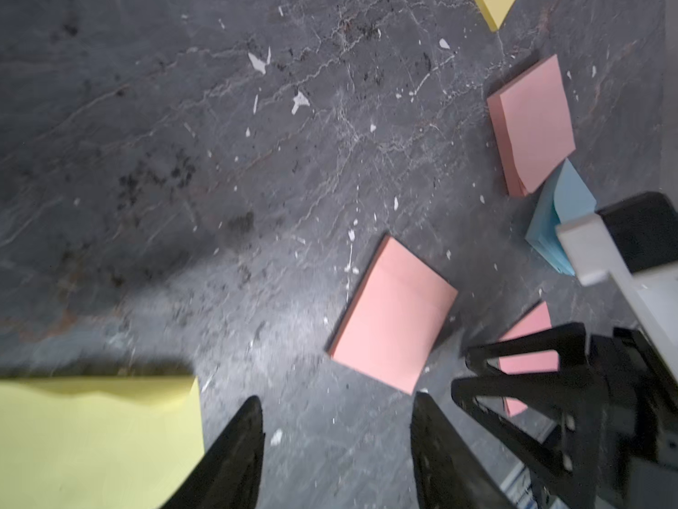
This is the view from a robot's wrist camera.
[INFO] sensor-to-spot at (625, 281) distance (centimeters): 14.4
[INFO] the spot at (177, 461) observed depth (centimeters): 14.3
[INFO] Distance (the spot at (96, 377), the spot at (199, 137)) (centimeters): 10.0
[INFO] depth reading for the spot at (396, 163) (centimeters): 18.4
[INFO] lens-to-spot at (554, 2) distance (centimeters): 24.1
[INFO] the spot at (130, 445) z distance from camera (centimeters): 13.1
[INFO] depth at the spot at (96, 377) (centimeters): 12.4
